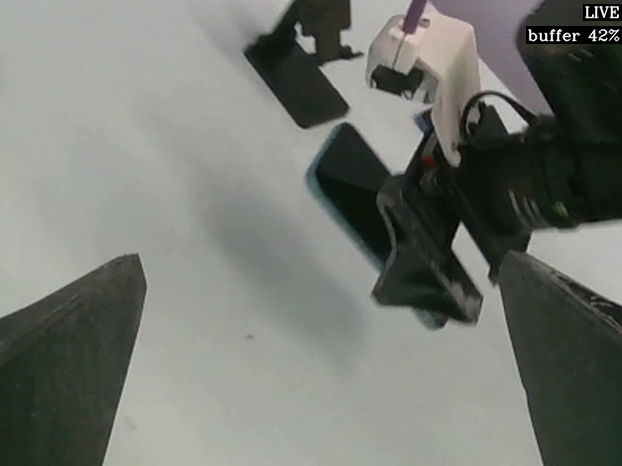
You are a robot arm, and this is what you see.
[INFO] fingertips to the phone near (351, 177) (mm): 290
